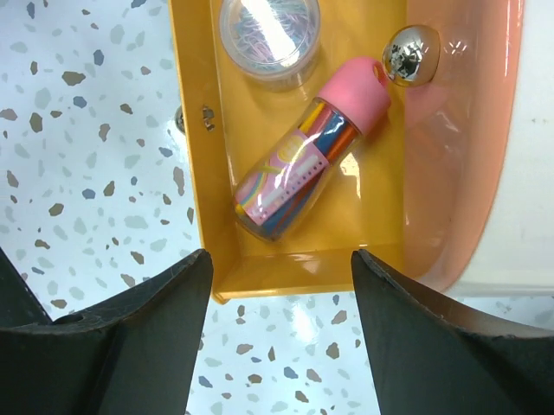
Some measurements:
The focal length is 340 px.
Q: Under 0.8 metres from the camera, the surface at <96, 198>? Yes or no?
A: yes
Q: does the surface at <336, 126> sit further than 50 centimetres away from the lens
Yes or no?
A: no
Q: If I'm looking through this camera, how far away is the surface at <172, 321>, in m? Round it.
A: 0.10
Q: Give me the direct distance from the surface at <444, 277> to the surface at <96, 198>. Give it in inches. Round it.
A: 15
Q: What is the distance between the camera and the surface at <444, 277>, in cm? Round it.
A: 13
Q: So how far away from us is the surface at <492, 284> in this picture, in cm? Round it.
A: 13
